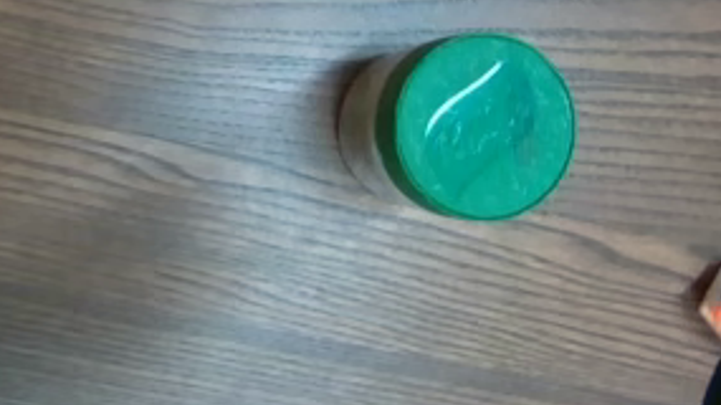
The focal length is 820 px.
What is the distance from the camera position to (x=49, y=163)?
1.093ft

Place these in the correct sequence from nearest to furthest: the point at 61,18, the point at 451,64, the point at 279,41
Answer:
the point at 451,64
the point at 61,18
the point at 279,41

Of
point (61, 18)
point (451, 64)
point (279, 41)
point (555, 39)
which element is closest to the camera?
point (451, 64)

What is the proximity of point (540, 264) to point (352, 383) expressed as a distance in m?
0.10

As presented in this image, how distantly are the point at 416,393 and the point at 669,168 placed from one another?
0.16 metres

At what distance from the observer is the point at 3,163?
1.077ft

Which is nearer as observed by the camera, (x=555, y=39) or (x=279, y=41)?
(x=279, y=41)

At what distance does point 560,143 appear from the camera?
0.30 m

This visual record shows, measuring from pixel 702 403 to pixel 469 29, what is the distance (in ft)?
0.98

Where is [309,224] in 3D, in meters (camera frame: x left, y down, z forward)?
(0.023, 0.009, 0.364)

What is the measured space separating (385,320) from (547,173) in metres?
0.11

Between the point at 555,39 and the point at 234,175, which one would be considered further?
the point at 555,39

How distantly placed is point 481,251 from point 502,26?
0.334ft

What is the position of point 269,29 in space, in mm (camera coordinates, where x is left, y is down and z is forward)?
(40, -75, 352)

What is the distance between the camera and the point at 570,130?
0.978ft

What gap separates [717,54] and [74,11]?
296 mm

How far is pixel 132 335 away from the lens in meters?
0.35

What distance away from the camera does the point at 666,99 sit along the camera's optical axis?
15.80 inches

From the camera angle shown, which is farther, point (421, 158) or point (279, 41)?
point (279, 41)

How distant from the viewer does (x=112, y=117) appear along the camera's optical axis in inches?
13.31

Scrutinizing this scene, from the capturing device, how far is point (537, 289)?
0.39m

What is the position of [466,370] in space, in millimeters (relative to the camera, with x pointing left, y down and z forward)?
(-45, 74, 388)

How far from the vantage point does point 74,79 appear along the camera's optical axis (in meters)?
0.33
